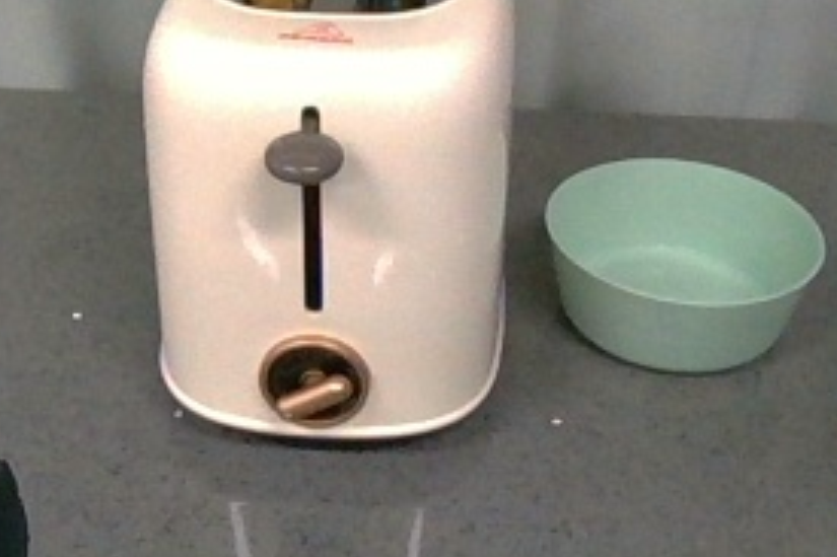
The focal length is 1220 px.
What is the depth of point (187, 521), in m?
0.43
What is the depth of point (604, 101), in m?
0.74
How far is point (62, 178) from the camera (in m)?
0.66
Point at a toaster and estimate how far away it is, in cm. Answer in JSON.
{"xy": [324, 135], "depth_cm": 37.9}
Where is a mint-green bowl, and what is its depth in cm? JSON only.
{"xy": [683, 263], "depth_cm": 57.7}
